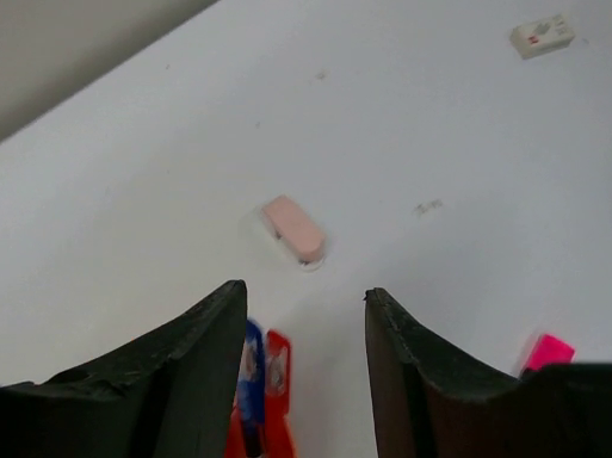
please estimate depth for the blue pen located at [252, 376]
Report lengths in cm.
24.9 cm

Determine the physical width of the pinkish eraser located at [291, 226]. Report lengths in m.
0.027 m

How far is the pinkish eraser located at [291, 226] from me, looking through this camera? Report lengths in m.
0.365 m

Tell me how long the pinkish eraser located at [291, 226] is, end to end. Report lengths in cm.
6.2 cm

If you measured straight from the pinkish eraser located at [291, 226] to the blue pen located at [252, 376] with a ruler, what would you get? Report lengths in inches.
5.7 in

